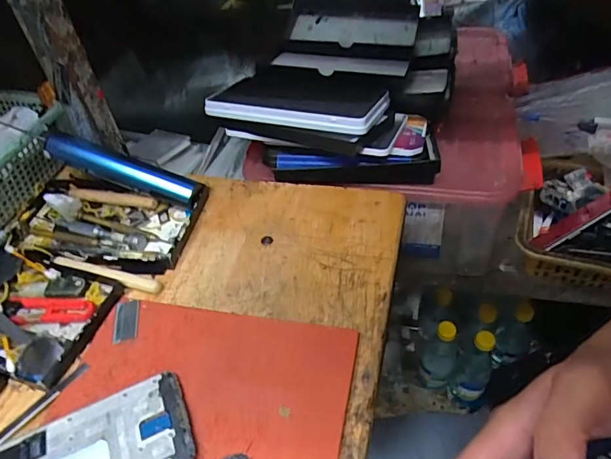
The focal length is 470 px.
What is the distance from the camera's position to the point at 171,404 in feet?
1.022

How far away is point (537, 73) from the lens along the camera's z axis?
695 millimetres

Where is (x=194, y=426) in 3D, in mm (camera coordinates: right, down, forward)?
(-72, 128, 304)

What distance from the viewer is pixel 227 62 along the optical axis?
766 mm

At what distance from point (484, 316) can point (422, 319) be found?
0.464 ft

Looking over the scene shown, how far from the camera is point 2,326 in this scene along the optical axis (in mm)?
363

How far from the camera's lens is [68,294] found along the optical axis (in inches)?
15.12

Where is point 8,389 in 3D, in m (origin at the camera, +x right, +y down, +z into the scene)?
(-0.217, 0.117, 0.343)

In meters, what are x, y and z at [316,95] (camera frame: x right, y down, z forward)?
(0.012, -0.146, 0.511)

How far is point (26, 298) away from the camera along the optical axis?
38.6 cm

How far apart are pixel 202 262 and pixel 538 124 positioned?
439 mm

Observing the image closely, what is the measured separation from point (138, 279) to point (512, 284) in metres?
0.439

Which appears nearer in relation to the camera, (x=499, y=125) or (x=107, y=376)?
(x=107, y=376)

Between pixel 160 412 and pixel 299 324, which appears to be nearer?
pixel 160 412

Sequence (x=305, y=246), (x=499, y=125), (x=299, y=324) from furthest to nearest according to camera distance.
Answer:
(x=499, y=125), (x=305, y=246), (x=299, y=324)

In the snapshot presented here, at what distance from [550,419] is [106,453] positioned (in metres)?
0.258

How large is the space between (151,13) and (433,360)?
74.2 cm

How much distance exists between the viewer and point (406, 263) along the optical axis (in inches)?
24.12

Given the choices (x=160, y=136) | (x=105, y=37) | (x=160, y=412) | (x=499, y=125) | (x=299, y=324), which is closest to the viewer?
(x=160, y=412)

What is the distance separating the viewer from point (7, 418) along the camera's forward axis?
0.327 meters

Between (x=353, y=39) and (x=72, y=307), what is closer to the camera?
(x=72, y=307)

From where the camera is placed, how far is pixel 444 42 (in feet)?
1.970

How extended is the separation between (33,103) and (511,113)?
1.780 feet
